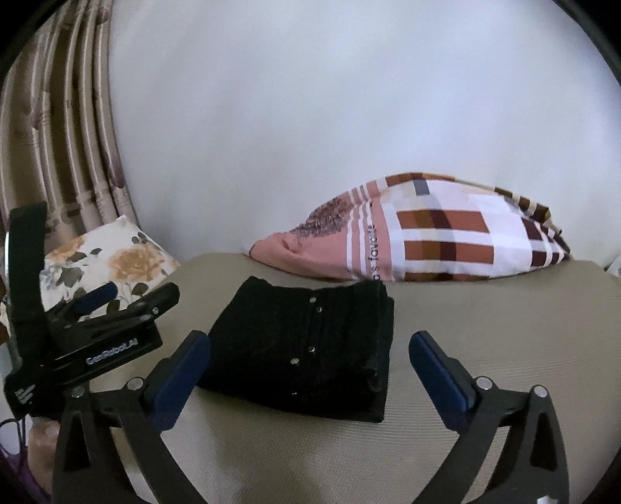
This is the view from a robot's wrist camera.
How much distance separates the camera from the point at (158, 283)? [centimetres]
56.8 centimetres.

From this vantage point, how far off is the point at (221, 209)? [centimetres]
72.6 centimetres.

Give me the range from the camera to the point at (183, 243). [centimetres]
85.7 centimetres.

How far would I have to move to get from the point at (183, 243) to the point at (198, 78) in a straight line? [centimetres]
62.6 centimetres.

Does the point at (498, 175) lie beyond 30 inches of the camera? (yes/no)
No.

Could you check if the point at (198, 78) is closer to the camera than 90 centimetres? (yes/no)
Yes.

